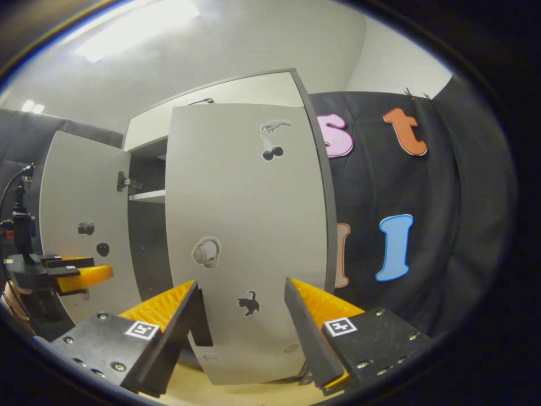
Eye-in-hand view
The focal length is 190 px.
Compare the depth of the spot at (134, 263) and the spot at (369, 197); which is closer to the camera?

The spot at (134, 263)

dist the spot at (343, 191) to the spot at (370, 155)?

20.3 cm

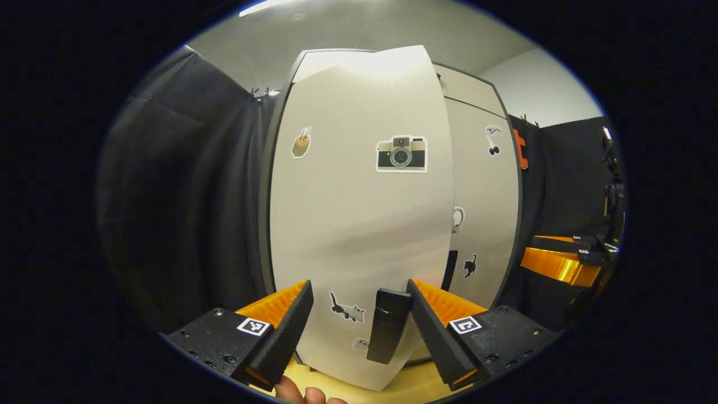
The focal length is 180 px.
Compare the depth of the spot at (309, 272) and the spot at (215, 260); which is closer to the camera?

The spot at (309, 272)

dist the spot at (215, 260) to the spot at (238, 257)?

13.6 cm

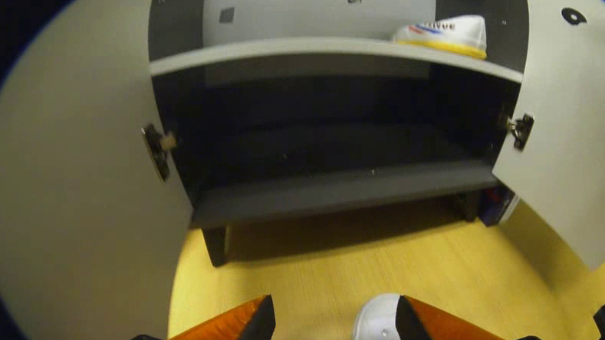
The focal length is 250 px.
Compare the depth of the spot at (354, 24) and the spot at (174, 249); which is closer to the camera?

The spot at (174, 249)

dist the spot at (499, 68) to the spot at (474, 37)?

9.3 cm

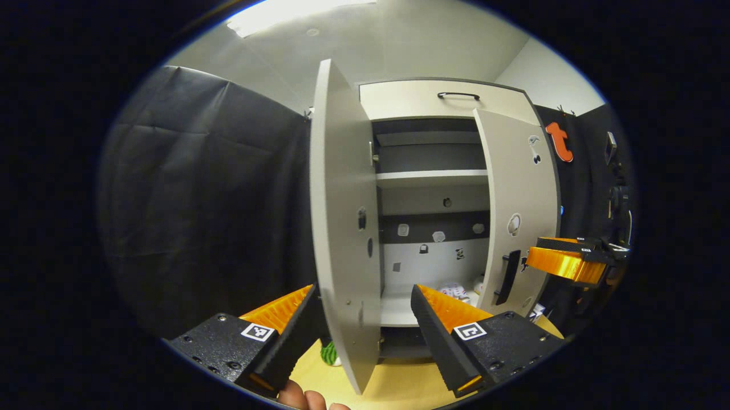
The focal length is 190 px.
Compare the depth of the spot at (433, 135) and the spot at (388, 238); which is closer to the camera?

The spot at (433, 135)

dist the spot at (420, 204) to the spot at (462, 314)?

59.1 cm

